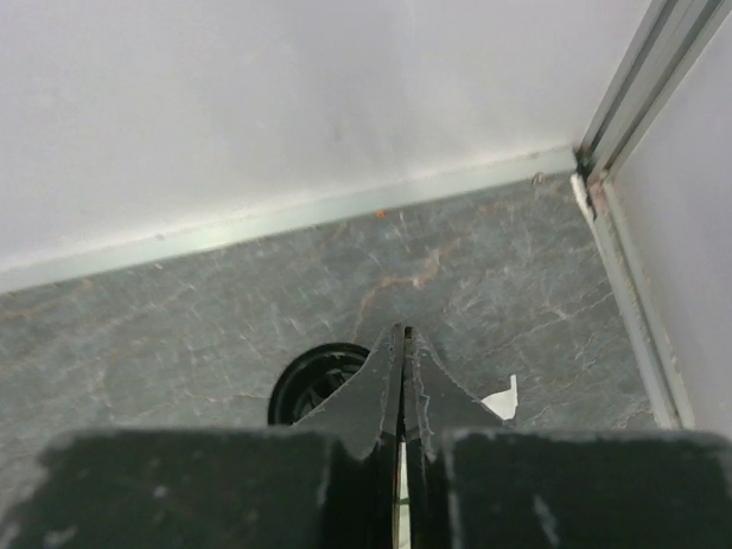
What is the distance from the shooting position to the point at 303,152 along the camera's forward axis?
0.385 metres

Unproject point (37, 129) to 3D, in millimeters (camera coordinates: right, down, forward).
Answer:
(-192, -85, 318)

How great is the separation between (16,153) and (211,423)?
0.226 metres

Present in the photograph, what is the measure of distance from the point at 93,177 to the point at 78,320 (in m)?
0.141

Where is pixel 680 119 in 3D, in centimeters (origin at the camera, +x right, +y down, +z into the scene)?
(20.9, -10.3, 32.2)

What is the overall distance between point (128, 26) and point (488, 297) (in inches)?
11.46

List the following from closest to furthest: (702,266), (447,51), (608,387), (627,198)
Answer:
(447,51), (702,266), (608,387), (627,198)

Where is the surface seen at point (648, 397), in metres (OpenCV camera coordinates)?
(0.211, 0.092, 0.364)

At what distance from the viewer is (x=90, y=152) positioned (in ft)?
1.135

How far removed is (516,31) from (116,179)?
0.944 ft

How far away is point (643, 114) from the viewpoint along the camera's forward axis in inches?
13.92

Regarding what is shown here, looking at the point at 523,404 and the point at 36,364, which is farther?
the point at 36,364

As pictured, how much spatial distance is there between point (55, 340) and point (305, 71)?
0.317m

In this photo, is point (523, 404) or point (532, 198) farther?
point (532, 198)

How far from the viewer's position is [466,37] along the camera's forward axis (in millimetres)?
297

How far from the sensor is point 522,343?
388mm

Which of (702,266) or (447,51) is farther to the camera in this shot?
(702,266)

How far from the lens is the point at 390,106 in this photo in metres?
0.348

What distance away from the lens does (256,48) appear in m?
0.282

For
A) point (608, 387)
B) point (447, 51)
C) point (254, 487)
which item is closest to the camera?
point (254, 487)

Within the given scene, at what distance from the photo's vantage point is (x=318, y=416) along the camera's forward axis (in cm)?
8.4

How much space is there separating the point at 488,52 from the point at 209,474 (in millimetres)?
327

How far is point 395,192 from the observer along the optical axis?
0.441 m
